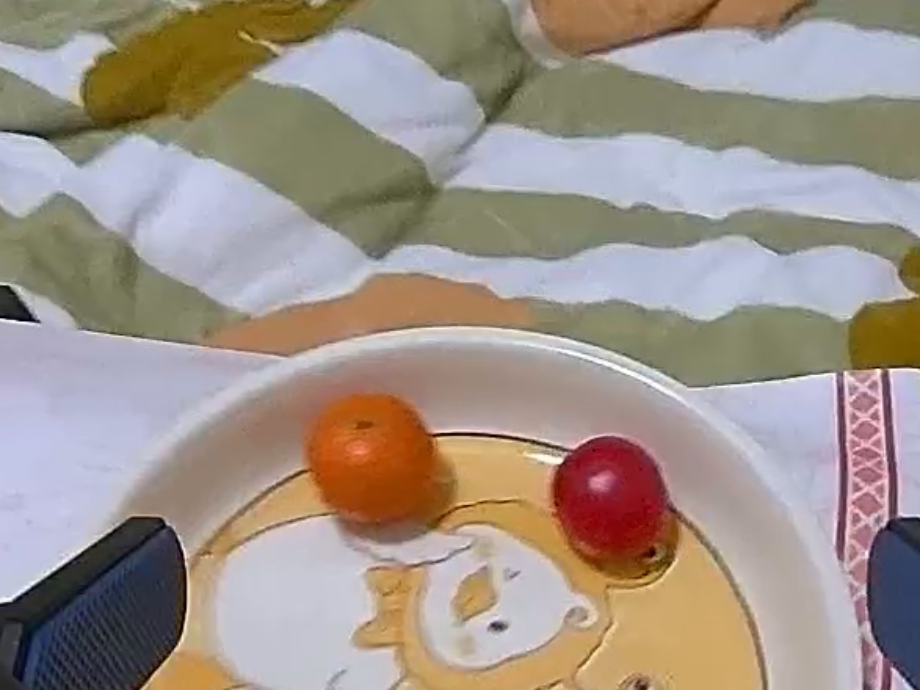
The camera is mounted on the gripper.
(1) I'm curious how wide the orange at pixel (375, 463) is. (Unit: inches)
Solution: 1.5 in
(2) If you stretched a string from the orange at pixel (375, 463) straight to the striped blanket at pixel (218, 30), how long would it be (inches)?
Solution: 22.1 in
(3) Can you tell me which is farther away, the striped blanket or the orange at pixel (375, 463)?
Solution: the striped blanket
